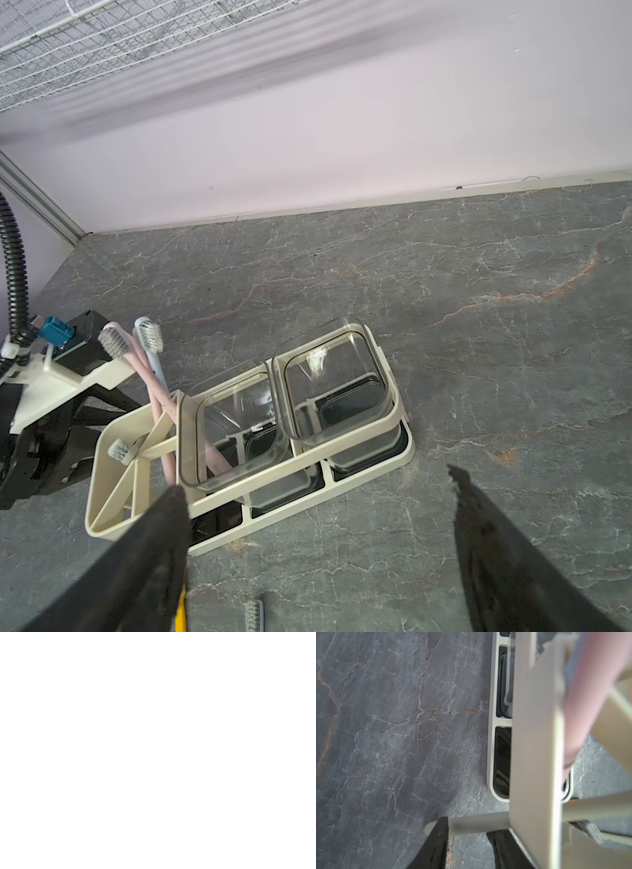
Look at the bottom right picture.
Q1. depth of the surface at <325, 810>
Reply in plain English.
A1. The distance from the camera to the surface at <325, 810> is 13.7 cm.

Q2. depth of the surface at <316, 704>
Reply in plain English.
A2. The distance from the camera to the surface at <316, 704> is 13.9 cm.

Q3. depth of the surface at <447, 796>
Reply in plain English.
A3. The distance from the camera to the surface at <447, 796> is 14.5 cm.

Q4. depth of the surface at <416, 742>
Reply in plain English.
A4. The distance from the camera to the surface at <416, 742> is 14.4 cm.

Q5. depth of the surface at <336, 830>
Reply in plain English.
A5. The distance from the camera to the surface at <336, 830> is 13.8 cm.

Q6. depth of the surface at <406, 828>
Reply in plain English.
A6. The distance from the camera to the surface at <406, 828> is 14.2 cm.

